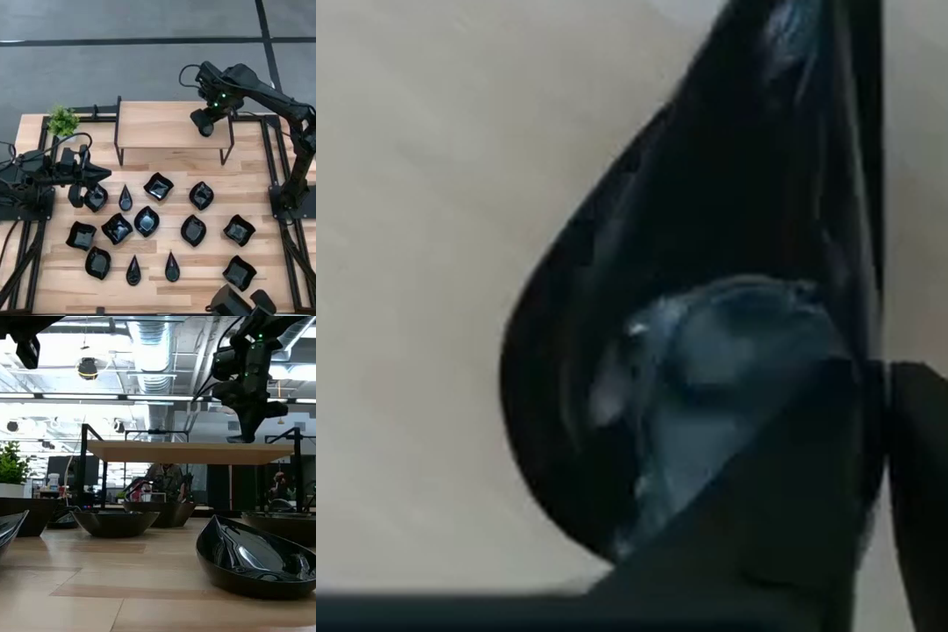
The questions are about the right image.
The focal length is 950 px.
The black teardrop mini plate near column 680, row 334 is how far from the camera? 0.110 m
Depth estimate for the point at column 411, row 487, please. 0.156 m
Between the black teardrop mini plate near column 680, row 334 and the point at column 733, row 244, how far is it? 0.012 m
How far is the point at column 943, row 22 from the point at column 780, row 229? 0.040 m
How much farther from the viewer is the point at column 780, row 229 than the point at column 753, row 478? 0.029 m
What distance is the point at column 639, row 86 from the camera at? 0.130 m
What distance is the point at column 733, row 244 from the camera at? 0.106 m
